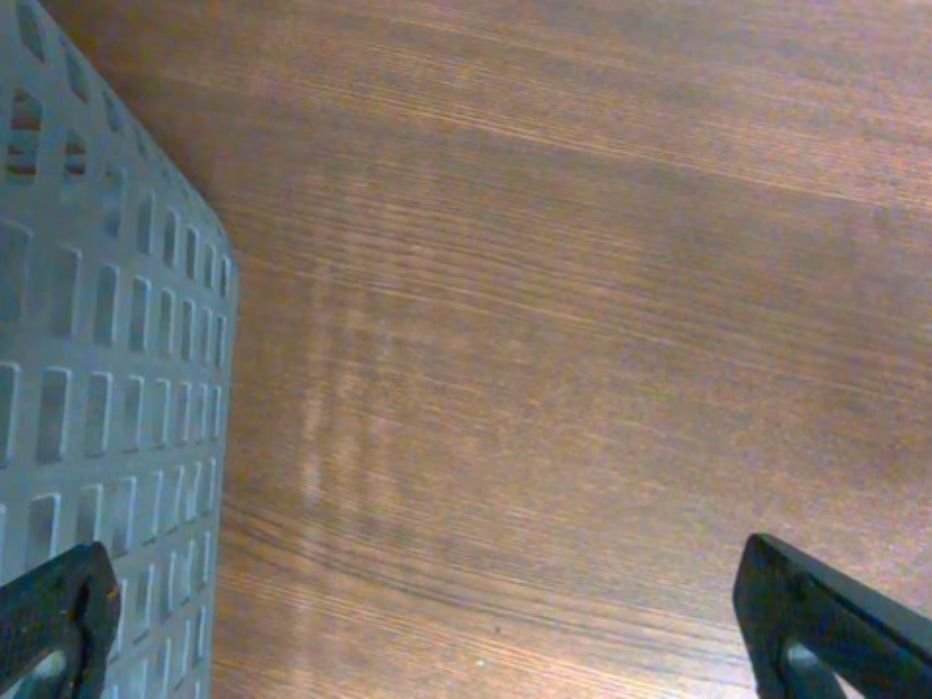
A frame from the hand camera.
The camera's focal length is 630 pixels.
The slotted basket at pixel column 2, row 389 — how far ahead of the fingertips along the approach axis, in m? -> About 0.066 meters
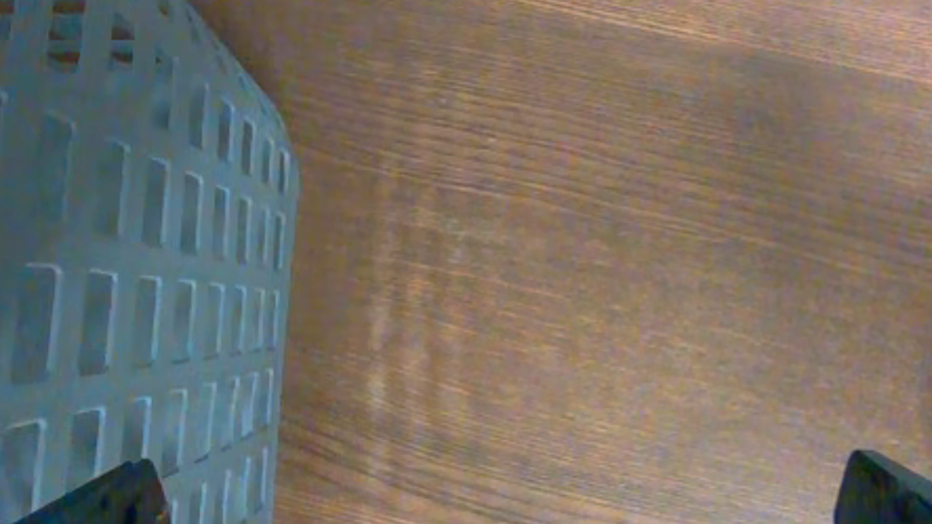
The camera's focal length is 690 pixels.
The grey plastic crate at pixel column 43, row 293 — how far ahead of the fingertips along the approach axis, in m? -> About 0.066 meters
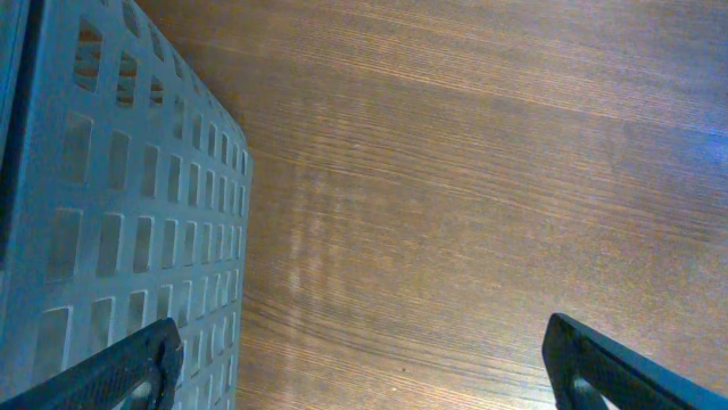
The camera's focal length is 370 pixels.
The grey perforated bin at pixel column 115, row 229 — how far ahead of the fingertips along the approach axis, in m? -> About 0.067 meters
